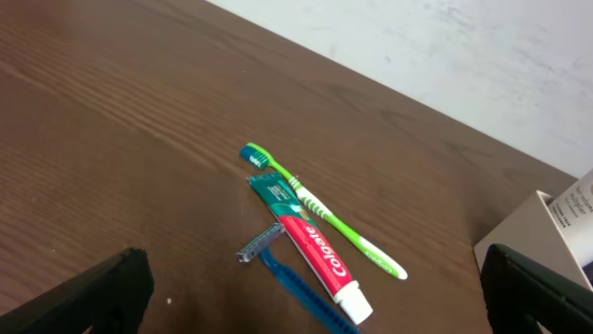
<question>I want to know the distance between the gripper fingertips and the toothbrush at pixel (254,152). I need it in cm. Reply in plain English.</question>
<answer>The separation between the fingertips and the toothbrush at pixel (254,152) measures 24.4 cm.</answer>
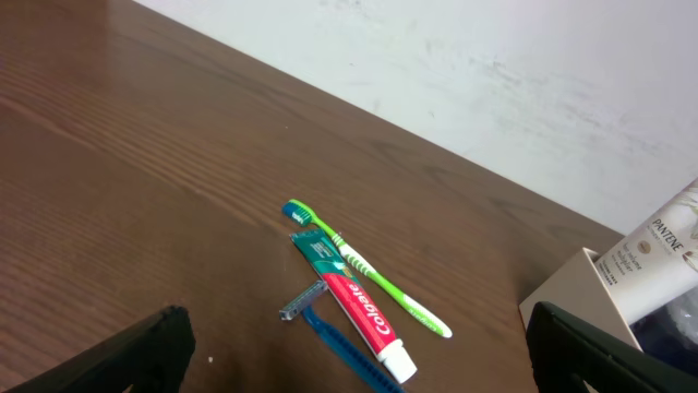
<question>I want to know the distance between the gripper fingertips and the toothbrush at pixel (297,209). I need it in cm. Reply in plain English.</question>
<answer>The separation between the fingertips and the toothbrush at pixel (297,209) measures 24.4 cm.</answer>
